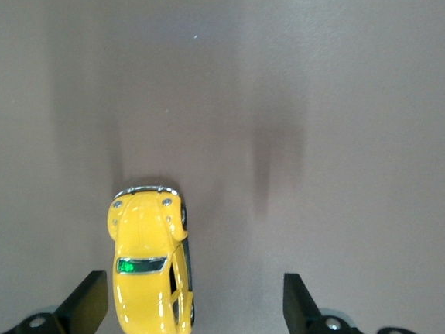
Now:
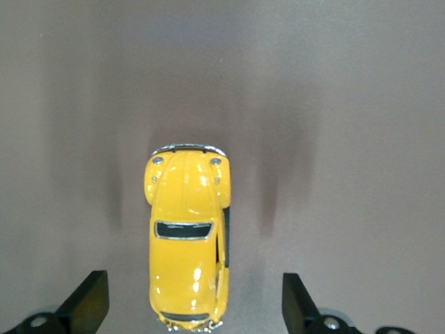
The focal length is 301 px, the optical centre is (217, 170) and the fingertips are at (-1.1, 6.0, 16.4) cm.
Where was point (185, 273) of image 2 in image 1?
[146, 302]
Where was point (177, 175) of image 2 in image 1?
[134, 217]
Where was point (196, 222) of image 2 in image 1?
[151, 257]
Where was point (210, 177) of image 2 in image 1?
[162, 216]
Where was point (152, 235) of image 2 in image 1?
[115, 270]
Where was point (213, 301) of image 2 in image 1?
[173, 325]
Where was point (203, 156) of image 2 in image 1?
[157, 197]
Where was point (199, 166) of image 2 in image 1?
[152, 208]
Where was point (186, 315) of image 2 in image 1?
out of view
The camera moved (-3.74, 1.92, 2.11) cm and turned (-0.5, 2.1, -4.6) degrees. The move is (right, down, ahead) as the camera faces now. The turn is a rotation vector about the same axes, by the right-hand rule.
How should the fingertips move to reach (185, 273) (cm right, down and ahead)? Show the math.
Match in image 1: (146, 302)
Lens distortion: small
With the camera's turn undone = (146, 302) rotated by (0.5, -2.1, 4.6) degrees = (124, 294)
Disparity in x = 124 − 185 = -61 px
Pixels from centre = 124 − 217 = -93 px
Depth = (focal length × move right − pixels from centre × move ahead) ÷ disparity = (301 × (-3.74) − (-93) × 2.11) ÷ (-61) = (-1125.74 − (-196.23)) ÷ (-61) = -929.51 ÷ (-61) = 15.2 cm
Right of the camera = (x − centre x) × depth ÷ focal length = (185 − 217) × 15.2 ÷ 301 = -1.6 cm
Down from the camera = (y − centre y) × depth ÷ focal length = (273 − 170) × 15.2 ÷ 301 = 5.2 cm
Offset = (right, down, depth) − fingertips = (-1.6, 5.2, 15.2) − (-1.1, 6.0, 16.4) = (-0.5, -0.8, -1.2) cm
If I closed now, would that point be between the fingertips? yes
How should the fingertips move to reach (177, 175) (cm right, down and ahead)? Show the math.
Match in image 1: (134, 217)
Lens distortion: small
With the camera's turn undone = (134, 217) rotated by (0.5, -2.1, 4.6) degrees = (119, 208)
Disparity in x = 119 − 177 = -58 px
Pixels from centre = 119 − 217 = -98 px
Depth = (focal length × move right − pixels from centre × move ahead) ÷ disparity = (301 × (-3.74) − (-98) × 2.11) ÷ (-58) = (-1125.74 − (-206.78)) ÷ (-58) = -918.96 ÷ (-58) = 15.8 cm
Right of the camera = (x − centre x) × depth ÷ focal length = (177 − 217) × 15.8 ÷ 301 = -2.1 cm
Down from the camera = (y − centre y) × depth ÷ focal length = (175 − 170) × 15.8 ÷ 301 = 0.3 cm
Offset = (right, down, depth) − fingertips = (-2.1, 0.3, 15.8) − (-1.1, 6.0, 16.4) = (-1.0, -5.7, -0.6) cm
If I closed now, would that point be between the fingertips? no
